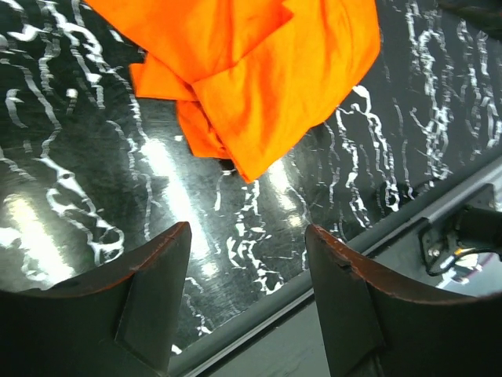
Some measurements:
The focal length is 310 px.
<question>how much to nudge the hand left or right for the orange shirt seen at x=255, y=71</question>
<answer>right: 3 mm</answer>
<question>How far does the TCP still need to travel forward to reach the level of the orange shirt?</question>
<answer>160 mm</answer>
